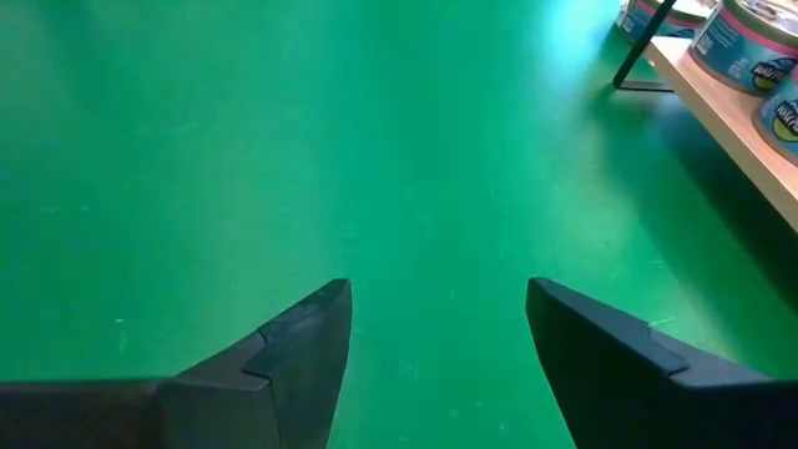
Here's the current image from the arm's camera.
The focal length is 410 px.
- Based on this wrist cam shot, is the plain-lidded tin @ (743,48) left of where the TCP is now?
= No
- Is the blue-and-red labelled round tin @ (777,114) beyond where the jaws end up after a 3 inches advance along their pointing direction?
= Yes
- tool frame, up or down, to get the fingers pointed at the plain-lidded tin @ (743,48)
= up
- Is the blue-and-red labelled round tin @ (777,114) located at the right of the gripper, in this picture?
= Yes
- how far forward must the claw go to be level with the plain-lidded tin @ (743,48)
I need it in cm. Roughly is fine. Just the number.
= 21
